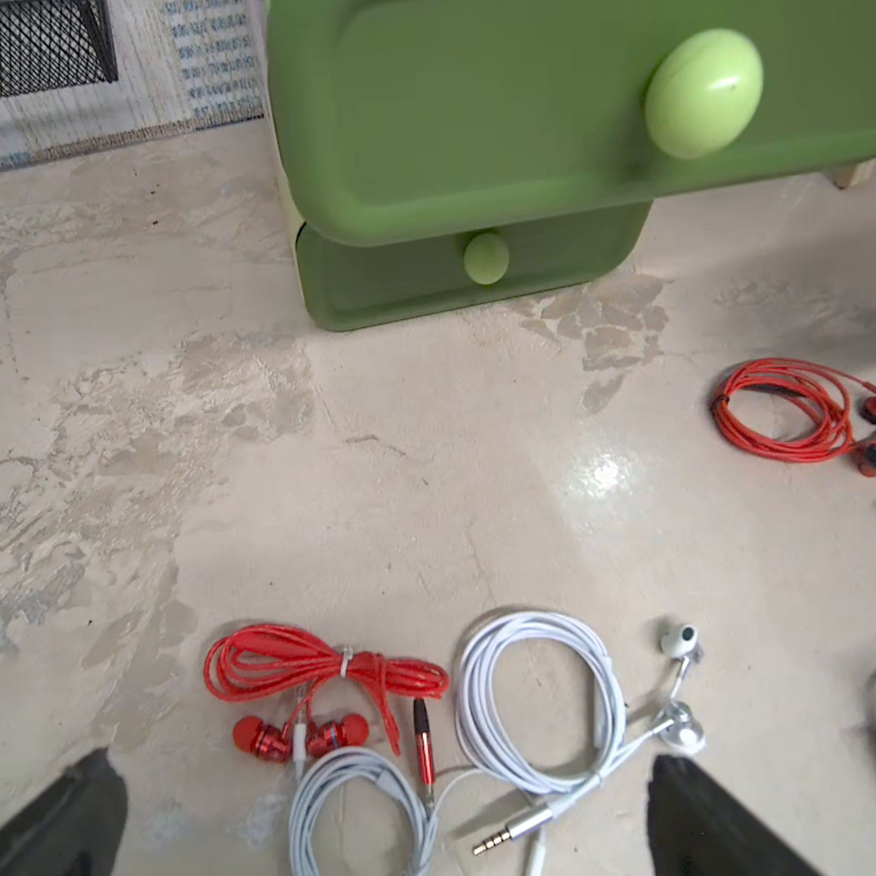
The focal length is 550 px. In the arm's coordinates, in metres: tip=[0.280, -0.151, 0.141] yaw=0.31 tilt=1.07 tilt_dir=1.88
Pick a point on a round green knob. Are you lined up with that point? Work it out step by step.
Round green knob: pixel (707, 85)
Spot straight below the gripper: (394, 829)
Gap right in the image ≈ 0.071 m
Gap up in the image ≈ 0.119 m
Image right, in the arm's axes = (cos(yaw), sin(yaw)) = (cos(0.31), sin(0.31)) = (0.952, 0.305)
Image up, in the arm's axes = (-sin(yaw), cos(yaw)) = (-0.305, 0.952)
Move = gap right × image right + gap up × image up = 0.071 × (0.952, 0.305) + 0.119 × (-0.305, 0.952) = (0.031, 0.135) m
Goal = tip + move = (0.280, -0.151) + (0.031, 0.135) = (0.311, -0.016) m
Distance to move = √(0.031² + 0.135²) = 0.139 m
Lined up (within 0.02 m)? 0.139 ≥ 0.02, so no
